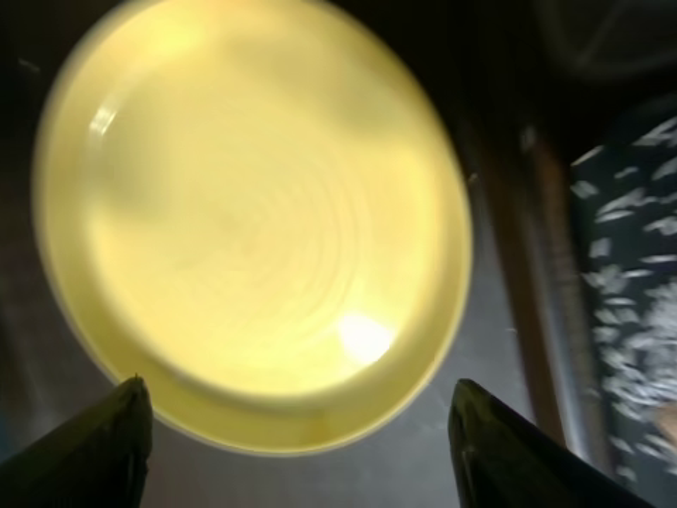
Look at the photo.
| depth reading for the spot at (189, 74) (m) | 0.18 |
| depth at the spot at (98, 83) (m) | 0.19 |
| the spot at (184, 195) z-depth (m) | 0.19 |
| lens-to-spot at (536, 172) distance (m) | 0.16 |
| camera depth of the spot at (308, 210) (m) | 0.18 |
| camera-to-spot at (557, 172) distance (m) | 0.16 |
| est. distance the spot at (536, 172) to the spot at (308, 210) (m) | 0.08 |
